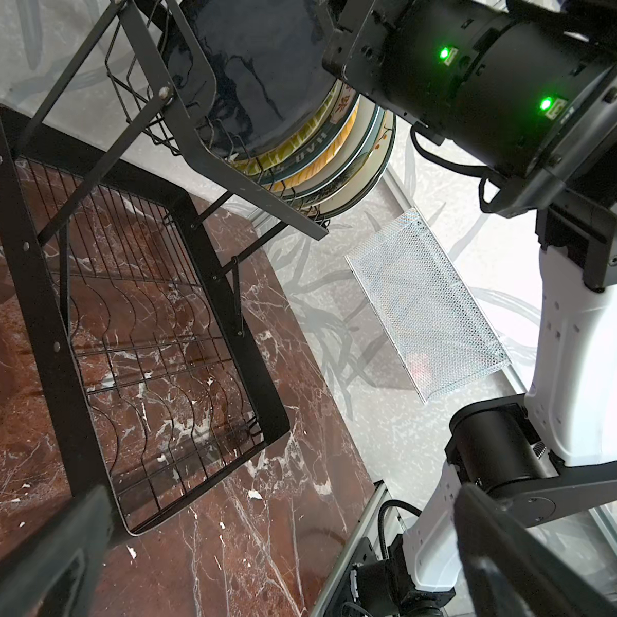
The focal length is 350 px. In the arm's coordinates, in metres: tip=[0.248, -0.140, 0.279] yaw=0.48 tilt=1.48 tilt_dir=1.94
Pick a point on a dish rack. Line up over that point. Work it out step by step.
Dish rack: at (46, 342)
Where the gripper would land: left of the image
Offset right in the image: about -0.056 m (measured parallel to the ground, though from here the point appears right of the landing spot)
Offset up in the image: about 0.178 m
Image right, in the arm's axes = (cos(yaw), sin(yaw)) = (cos(0.48), sin(0.48)) = (0.887, 0.462)
Image up, in the arm's axes = (-sin(yaw), cos(yaw)) = (-0.462, 0.887)
Move = offset right * image right + offset up * image up = -0.056 * (0.887, 0.462) + 0.178 * (-0.462, 0.887) = (-0.132, 0.132) m
New position = tip + move = (0.248, -0.140) + (-0.132, 0.132) = (0.116, -0.008) m
Length of the move = sqrt((-0.132)^2 + 0.132^2) = 0.187 m
Lined up to begin with (within 0.02 m)? 0.187 >= 0.02, so no
